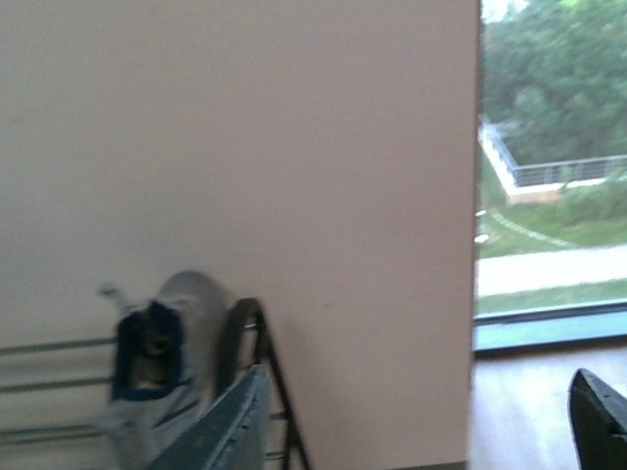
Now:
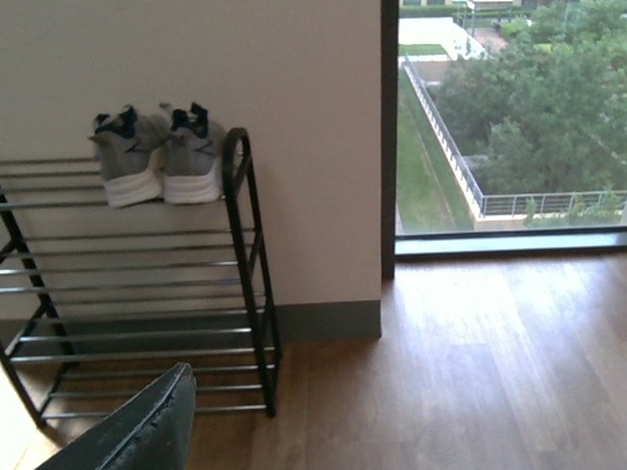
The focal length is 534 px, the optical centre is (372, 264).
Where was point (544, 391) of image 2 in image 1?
hidden
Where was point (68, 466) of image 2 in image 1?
on the gripper
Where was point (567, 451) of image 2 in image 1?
hidden
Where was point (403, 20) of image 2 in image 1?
out of view
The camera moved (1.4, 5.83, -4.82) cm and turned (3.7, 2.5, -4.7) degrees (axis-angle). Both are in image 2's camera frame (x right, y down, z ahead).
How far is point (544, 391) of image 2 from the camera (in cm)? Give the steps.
In image 1: hidden, so can't triangulate
Depth by eye ≈ 110.3 cm
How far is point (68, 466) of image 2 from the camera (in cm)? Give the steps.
In image 1: it moves with the camera, so can't triangulate
Depth by eye ≈ 7.1 cm
